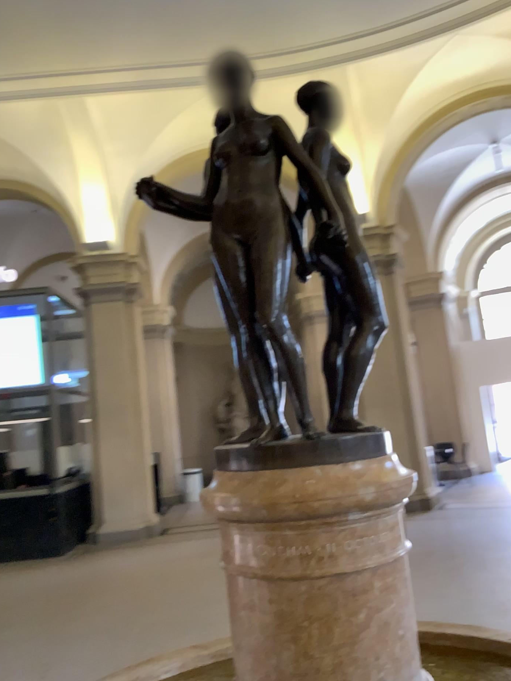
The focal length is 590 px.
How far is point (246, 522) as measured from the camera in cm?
133

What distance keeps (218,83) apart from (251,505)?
1.02m

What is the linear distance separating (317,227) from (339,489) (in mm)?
665

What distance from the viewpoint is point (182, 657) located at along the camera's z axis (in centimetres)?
223

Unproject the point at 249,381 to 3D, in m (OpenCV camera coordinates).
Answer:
(-0.02, 0.11, 1.53)

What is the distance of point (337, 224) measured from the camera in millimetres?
1514

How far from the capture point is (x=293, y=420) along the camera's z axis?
1.38 metres

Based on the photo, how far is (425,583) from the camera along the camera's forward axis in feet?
9.13

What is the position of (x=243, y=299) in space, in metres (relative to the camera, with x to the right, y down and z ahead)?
(-0.03, -0.10, 1.43)

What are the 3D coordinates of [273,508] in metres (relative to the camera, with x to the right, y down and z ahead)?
(0.04, 0.36, 1.27)

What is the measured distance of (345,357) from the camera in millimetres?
1521

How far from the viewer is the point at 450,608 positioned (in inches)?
92.9

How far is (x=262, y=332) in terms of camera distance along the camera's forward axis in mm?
1378

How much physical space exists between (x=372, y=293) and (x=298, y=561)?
2.22ft

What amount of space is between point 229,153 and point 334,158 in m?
0.29

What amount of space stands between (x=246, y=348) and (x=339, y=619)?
2.15 feet

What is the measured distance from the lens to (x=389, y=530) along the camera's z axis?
1353mm

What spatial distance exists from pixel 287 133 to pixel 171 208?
35 centimetres
